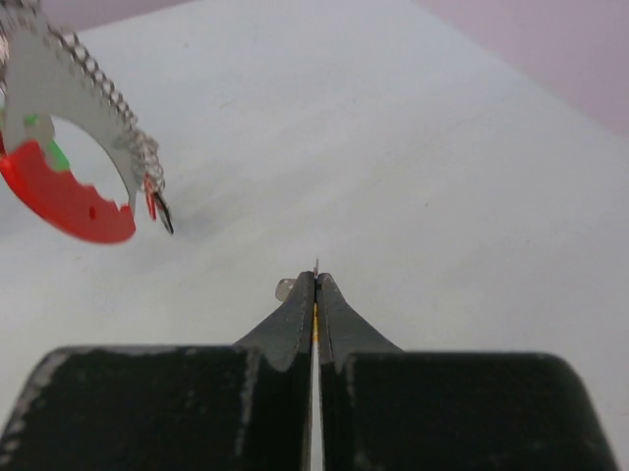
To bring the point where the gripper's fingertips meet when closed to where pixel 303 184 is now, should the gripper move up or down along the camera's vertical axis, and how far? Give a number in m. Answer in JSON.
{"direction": "up", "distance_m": 0.074}

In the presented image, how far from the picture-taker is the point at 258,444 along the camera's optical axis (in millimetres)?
39

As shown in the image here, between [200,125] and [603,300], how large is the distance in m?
0.46

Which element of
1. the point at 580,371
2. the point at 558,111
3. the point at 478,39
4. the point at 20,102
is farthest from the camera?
the point at 478,39

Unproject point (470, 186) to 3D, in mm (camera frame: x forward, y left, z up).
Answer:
(415, -164, 55)

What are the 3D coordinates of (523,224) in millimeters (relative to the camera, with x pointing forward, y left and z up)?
(390, -209, 14)

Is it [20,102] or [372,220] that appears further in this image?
[372,220]

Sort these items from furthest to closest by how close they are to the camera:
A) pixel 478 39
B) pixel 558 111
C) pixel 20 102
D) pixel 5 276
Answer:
pixel 478 39 > pixel 558 111 > pixel 5 276 > pixel 20 102

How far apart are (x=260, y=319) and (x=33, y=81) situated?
22.5 cm

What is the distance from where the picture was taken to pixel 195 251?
0.36 metres

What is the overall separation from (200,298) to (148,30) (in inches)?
16.94

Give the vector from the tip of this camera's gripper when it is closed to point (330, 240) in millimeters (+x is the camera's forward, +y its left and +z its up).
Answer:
(226, -13, 14)

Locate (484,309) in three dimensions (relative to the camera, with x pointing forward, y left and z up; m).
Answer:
(0.340, -0.147, -0.064)

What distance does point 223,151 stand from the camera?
1.421 feet

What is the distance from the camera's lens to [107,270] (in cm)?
34.5

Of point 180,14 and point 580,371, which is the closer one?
point 580,371

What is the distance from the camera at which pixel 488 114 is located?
476 millimetres

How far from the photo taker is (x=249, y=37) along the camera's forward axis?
544 mm

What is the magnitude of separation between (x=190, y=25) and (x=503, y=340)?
0.57m

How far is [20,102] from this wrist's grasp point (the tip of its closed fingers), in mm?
146

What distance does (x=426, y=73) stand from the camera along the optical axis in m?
0.52

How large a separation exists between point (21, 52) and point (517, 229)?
0.40m

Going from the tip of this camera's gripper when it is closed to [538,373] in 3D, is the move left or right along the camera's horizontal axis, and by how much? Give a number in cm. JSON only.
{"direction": "right", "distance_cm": 2.0}

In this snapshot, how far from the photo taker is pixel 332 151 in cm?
44.1

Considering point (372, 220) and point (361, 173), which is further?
point (361, 173)

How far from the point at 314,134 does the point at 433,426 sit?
0.45 metres

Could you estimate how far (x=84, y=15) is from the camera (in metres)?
0.52
